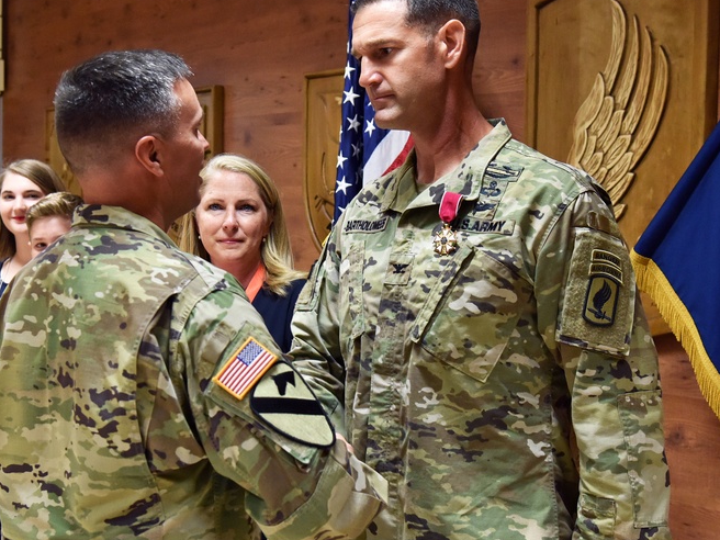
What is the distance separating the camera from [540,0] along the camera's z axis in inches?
124

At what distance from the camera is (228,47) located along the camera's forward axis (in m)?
4.62

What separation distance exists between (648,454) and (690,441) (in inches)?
49.0

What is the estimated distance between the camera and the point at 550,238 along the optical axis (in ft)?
5.69

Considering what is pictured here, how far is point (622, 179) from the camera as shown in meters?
2.90

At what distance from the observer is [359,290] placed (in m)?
1.91

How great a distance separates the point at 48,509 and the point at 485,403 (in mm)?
651

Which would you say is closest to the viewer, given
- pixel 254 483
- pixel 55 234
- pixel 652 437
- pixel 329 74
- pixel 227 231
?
pixel 254 483

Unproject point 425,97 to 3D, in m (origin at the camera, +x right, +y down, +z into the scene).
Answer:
(0.10, -0.28, 1.87)

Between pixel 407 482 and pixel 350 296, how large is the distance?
320 mm

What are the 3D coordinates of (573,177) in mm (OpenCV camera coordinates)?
(323, -140, 1772)

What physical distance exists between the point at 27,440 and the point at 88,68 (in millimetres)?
506

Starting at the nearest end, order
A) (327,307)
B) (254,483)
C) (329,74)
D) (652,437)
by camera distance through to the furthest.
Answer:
(254,483) → (652,437) → (327,307) → (329,74)

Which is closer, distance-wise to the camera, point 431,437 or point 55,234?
point 431,437

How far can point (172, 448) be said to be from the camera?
57.1 inches

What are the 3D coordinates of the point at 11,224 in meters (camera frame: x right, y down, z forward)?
(-1.08, -0.14, 3.60)

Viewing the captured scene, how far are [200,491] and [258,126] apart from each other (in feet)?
10.2

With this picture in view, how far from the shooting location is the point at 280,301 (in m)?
2.63

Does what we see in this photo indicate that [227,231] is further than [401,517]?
Yes

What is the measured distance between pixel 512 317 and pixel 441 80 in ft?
1.35

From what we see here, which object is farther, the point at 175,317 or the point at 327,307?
the point at 327,307

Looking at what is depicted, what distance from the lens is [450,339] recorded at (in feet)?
5.79

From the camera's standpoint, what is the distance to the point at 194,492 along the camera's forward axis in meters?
1.50
